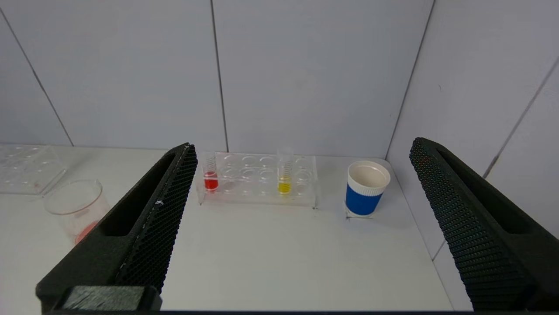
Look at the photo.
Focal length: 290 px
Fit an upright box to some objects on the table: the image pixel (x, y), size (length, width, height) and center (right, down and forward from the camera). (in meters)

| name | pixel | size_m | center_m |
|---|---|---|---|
| blue and white cup | [367, 181] | [0.074, 0.072, 0.089] | [0.163, 0.066, 0.549] |

